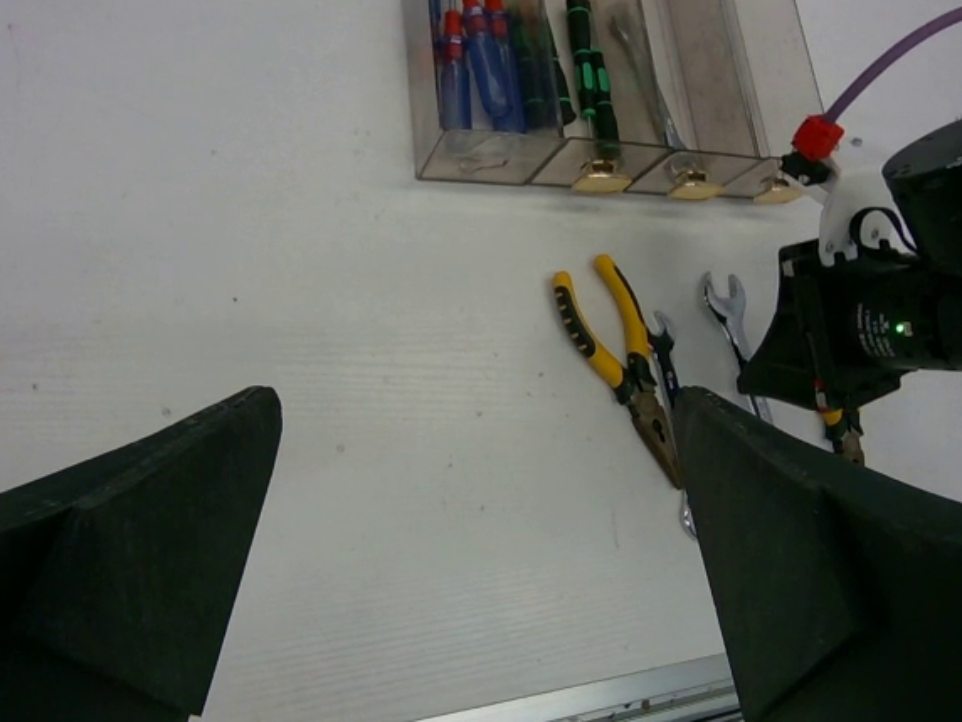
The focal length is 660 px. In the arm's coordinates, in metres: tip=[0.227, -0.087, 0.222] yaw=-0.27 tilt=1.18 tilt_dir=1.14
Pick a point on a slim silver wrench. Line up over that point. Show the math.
Slim silver wrench: at (646, 74)
Going straight down, the gripper lands at: (340, 462)
Error right in the picture ≈ 0.203 m
Error up in the picture ≈ 0.285 m
Picture right, in the arm's axes = (cos(yaw), sin(yaw)) = (cos(-0.27), sin(-0.27)) = (0.964, -0.267)
Picture up, in the arm's axes = (-sin(yaw), cos(yaw)) = (0.267, 0.964)
Move = error right × picture right + error up × picture up = 0.203 × (0.964, -0.267) + 0.285 × (0.267, 0.964) = (0.272, 0.221) m
Goal = tip + move = (0.227, -0.087) + (0.272, 0.221) = (0.499, 0.134) m
Distance to move = √(0.272² + 0.221²) = 0.350 m
Already lined up (within 0.02 m)? 0.350 ≥ 0.02, so no
